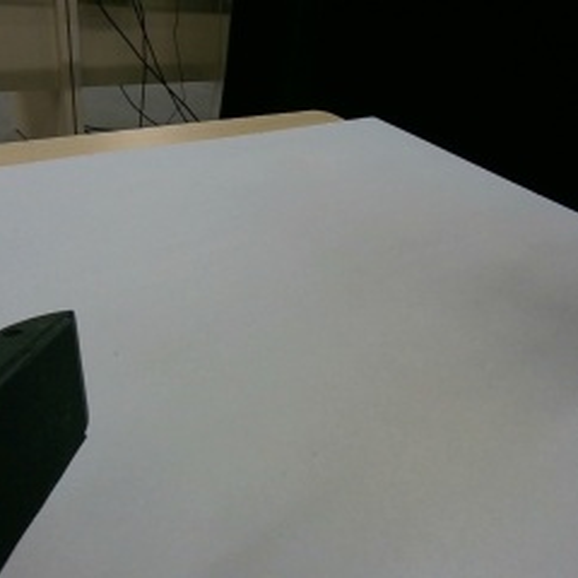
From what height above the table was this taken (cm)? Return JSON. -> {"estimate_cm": 20.3}
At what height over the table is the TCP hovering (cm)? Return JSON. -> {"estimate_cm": 13.6}
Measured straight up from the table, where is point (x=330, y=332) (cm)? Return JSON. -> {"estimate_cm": 0.0}
